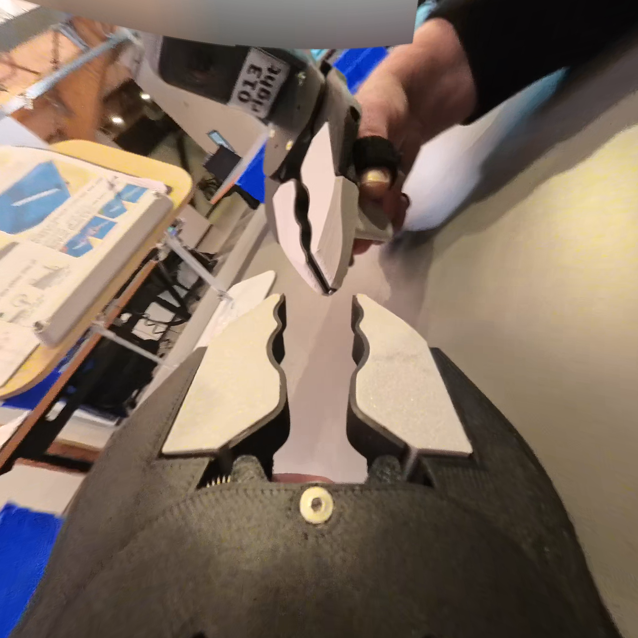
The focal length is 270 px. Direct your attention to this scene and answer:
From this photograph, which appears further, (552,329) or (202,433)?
(552,329)

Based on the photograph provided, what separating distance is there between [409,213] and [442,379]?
22.8cm

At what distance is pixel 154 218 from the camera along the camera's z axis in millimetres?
327

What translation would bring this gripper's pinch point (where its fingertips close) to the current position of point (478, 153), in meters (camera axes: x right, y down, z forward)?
(0.145, -0.140, 0.099)

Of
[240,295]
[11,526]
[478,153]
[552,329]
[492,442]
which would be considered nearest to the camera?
[492,442]

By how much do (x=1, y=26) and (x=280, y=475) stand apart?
412.2 centimetres

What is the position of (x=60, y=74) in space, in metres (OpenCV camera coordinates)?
(-3.328, -3.152, 3.452)

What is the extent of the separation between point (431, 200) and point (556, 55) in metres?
0.122

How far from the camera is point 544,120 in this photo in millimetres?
209

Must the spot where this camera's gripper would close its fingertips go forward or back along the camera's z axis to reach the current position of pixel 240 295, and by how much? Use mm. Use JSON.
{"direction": "forward", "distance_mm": 316}

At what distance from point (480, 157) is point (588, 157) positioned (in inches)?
3.37

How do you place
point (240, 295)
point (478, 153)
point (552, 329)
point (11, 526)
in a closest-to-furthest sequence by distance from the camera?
point (552, 329) < point (478, 153) < point (11, 526) < point (240, 295)

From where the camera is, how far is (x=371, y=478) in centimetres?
5.6

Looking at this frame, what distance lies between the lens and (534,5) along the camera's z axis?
18.2 cm

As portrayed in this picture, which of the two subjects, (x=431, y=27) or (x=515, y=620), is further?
(x=431, y=27)

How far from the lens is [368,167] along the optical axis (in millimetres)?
152

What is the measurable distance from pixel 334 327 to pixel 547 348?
0.153 metres

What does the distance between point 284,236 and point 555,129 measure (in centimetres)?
21.5

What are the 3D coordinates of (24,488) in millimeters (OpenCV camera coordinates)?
(-3014, 1732, 2738)

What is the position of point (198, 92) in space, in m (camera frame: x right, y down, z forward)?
(-0.074, -0.139, 0.164)

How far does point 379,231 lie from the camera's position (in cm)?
16.4

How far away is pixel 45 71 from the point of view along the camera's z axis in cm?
368.4

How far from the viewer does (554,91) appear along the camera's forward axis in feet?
0.720

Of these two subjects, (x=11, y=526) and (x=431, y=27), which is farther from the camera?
(x=11, y=526)

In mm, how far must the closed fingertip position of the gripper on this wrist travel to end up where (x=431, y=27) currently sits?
225

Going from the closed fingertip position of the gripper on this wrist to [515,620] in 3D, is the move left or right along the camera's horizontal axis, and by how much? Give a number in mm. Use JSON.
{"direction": "right", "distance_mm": 27}

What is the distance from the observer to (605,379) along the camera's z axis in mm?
110
